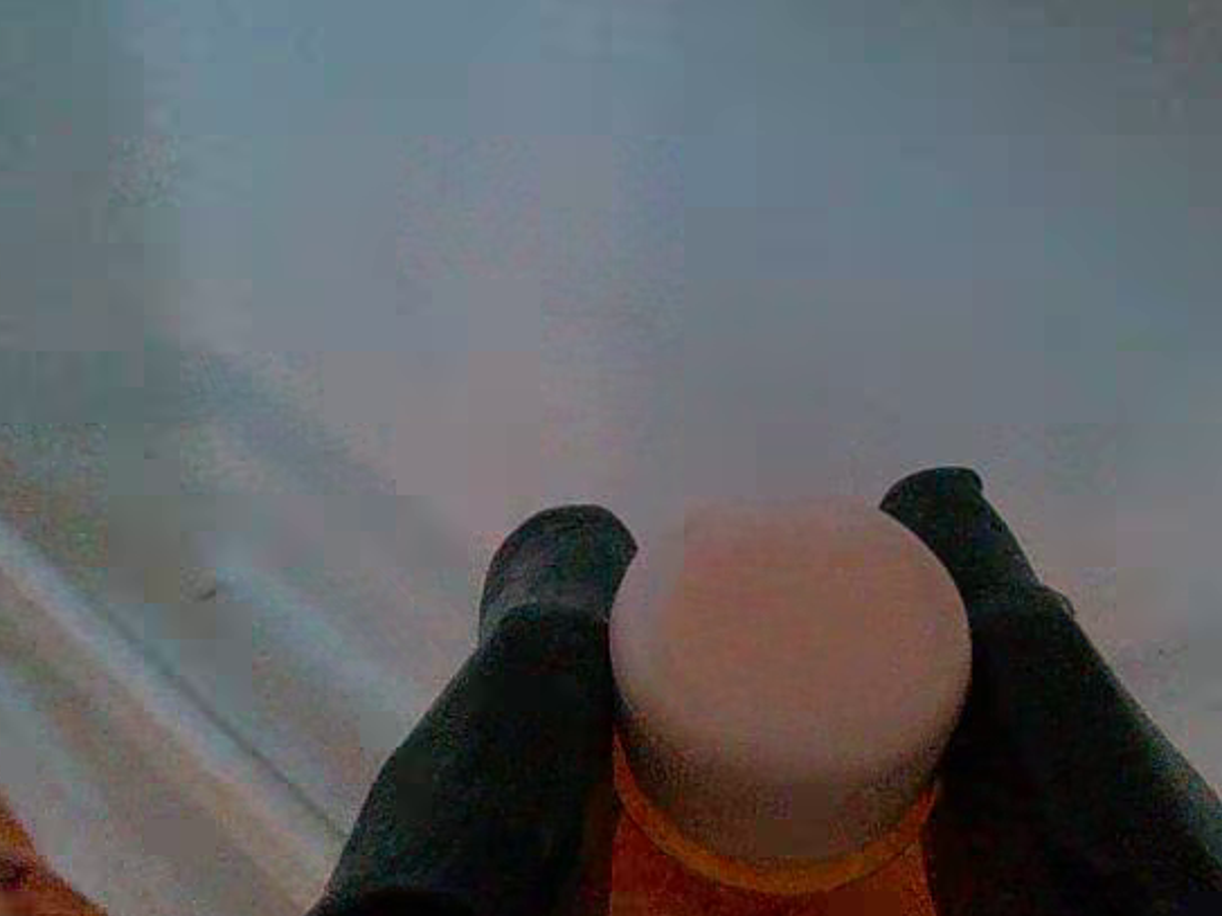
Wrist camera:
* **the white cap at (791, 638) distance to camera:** 68 mm.
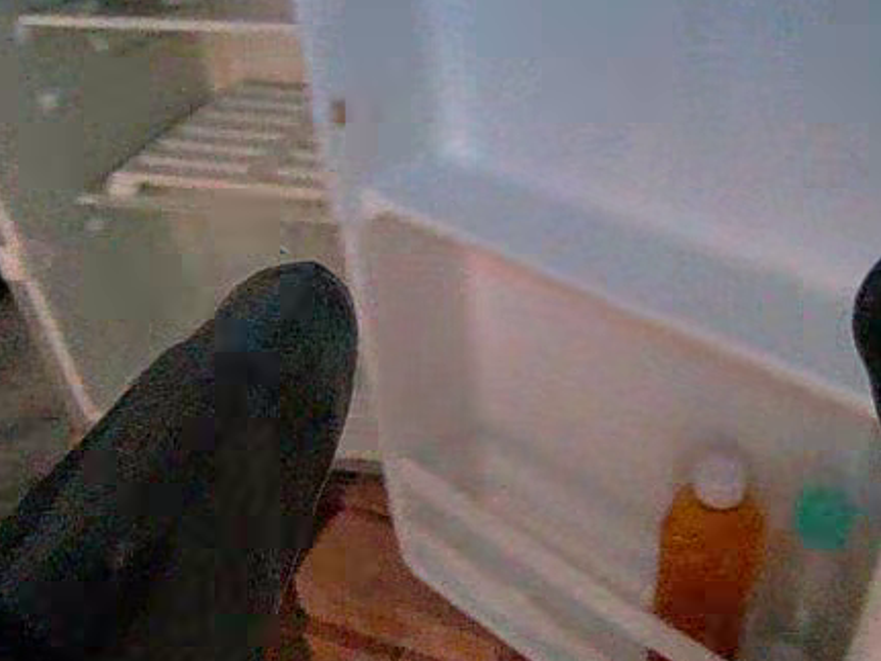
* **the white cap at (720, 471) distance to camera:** 480 mm.
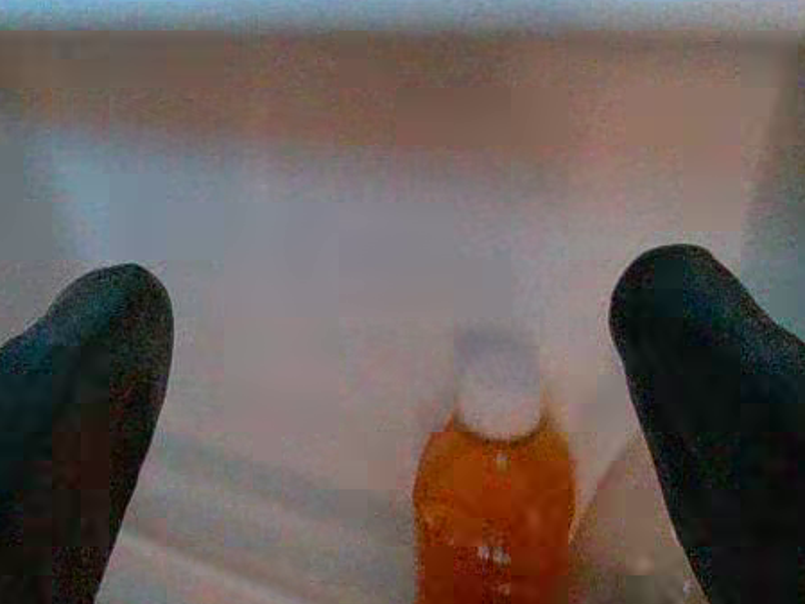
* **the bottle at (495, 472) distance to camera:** 228 mm.
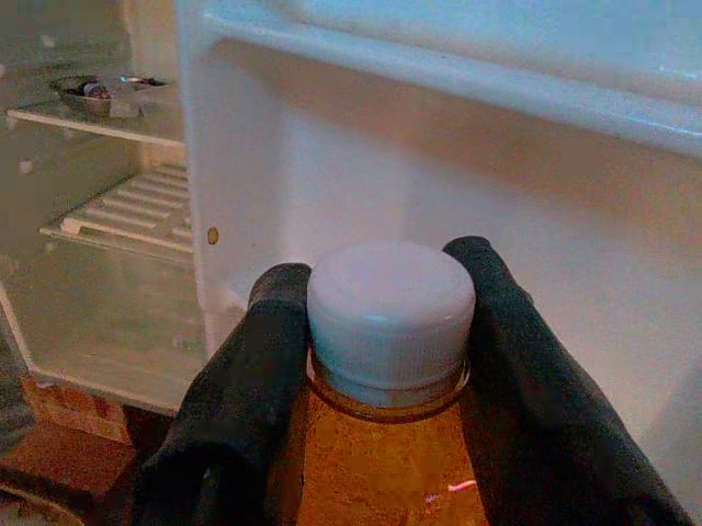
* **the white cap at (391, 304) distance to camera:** 67 mm.
